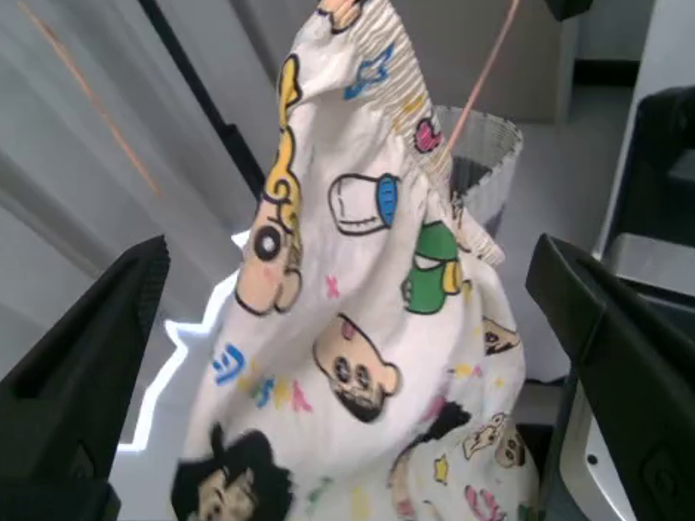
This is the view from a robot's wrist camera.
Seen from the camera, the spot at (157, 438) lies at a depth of 1.302 m.
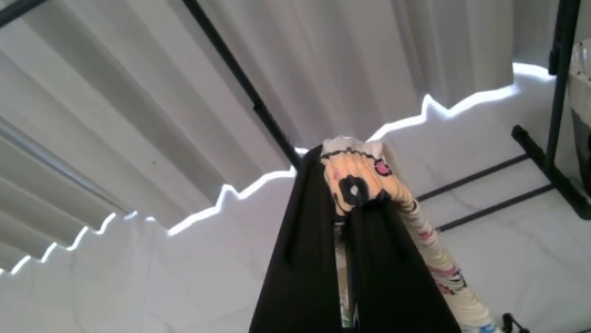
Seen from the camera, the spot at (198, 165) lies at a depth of 1.597 m.
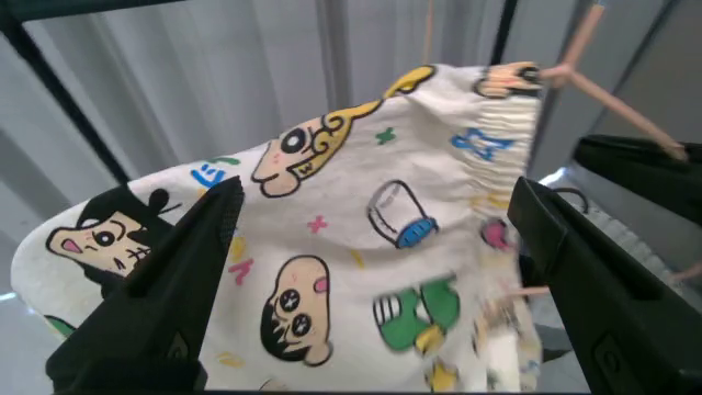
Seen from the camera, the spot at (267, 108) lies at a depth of 1.080 m.
